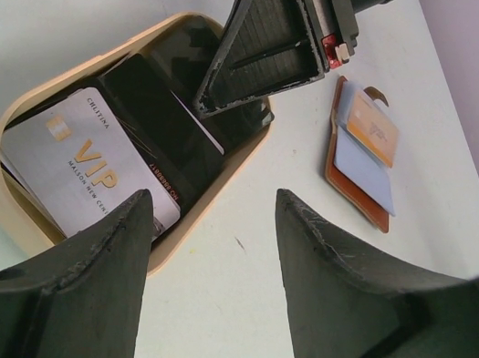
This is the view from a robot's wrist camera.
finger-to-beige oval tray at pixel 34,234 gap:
3.1 inches.
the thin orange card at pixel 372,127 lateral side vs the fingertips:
Right.
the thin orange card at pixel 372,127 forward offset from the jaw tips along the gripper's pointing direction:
8.4 inches.
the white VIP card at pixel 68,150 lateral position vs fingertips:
Left by 2.8 inches.
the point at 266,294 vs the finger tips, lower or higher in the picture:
Lower.
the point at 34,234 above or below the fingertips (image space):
Below.
